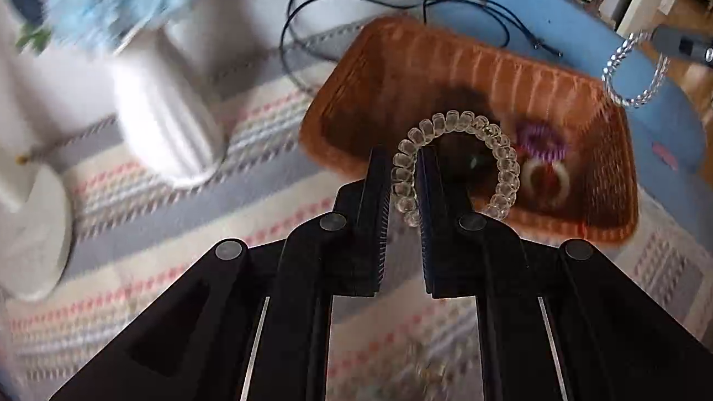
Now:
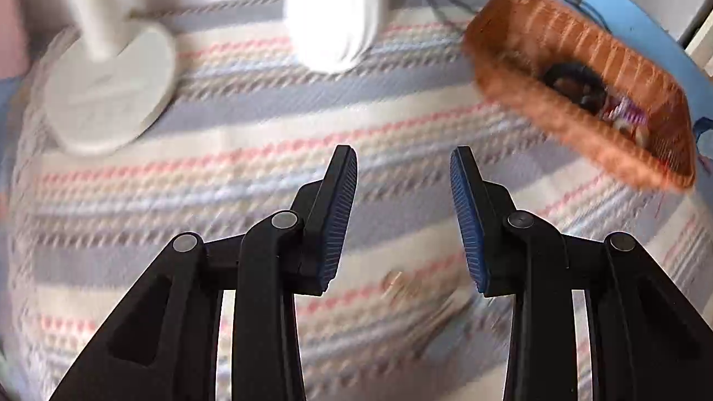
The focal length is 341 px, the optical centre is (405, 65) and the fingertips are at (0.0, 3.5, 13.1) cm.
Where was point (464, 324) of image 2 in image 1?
out of view
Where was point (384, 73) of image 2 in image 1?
[244, 174]
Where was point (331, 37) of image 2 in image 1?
[166, 163]
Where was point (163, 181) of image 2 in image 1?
[85, 320]
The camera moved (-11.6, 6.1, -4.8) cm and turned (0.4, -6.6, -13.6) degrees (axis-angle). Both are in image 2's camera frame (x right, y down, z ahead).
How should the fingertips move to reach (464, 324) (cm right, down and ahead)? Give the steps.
Same point in image 1: out of view, so can't triangulate
Depth ~ 18.5 cm
Right of the camera ~ 4.1 cm
Down from the camera ~ 18.0 cm
Offset = (right, down, depth) - fingertips = (4.1, 18.0, 18.5) - (0.0, 3.5, 13.1) = (4.1, 14.5, 5.4) cm
Would the fingertips close on that exact spot? no
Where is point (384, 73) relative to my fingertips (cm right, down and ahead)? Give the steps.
Same point in image 1: (244, 174)
Lens distortion: too large to triangulate
Depth ~ 34.1 cm
Right of the camera = (x - centre x) * depth / focal length = (384 - 405) * 34.1 / 341 = -2.1 cm
Down from the camera = (y - centre y) * depth / focal length = (73 - 65) * 34.1 / 341 = 0.8 cm
Offset = (right, down, depth) - fingertips = (-2.1, 0.8, 34.1) - (0.0, 3.5, 13.1) = (-2.1, -2.7, 21.0) cm
Would the fingertips close on that exact spot? no
